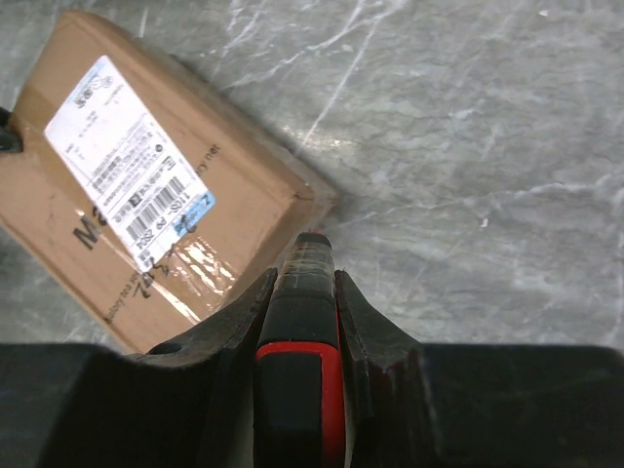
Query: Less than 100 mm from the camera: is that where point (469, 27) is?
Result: no
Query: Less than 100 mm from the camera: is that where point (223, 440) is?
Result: yes
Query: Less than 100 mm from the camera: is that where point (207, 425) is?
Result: yes
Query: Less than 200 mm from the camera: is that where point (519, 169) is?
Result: no
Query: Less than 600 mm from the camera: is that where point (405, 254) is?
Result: yes
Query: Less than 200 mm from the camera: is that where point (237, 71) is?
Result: no
